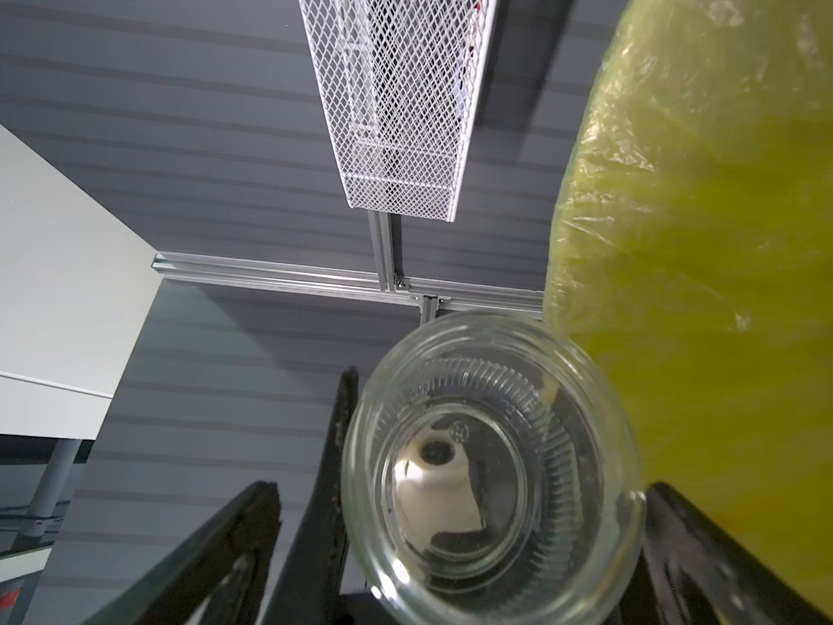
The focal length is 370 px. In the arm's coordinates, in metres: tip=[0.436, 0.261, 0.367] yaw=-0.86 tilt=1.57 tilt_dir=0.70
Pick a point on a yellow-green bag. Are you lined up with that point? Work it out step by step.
Yellow-green bag: pixel (778, 255)
Going straight down, the gripper lands at: (464, 503)
Gap right in the image ≈ 0.044 m
Gap up in the image ≈ 0.120 m
Image right, in the arm's axes = (cos(yaw), sin(yaw)) = (cos(-0.86), sin(-0.86)) = (0.652, -0.758)
Image up, in the arm's axes = (-sin(yaw), cos(yaw)) = (0.758, 0.652)
Move = gap right × image right + gap up × image up = 0.044 × (0.652, -0.758) + 0.120 × (0.758, 0.652) = (0.120, 0.045) m
Goal = tip + move = (0.436, 0.261) + (0.120, 0.045) = (0.556, 0.306) m
Length of the move = √(0.120² + 0.045²) = 0.128 m
Lined up (within 0.02 m)? 0.128 ≥ 0.02, so no
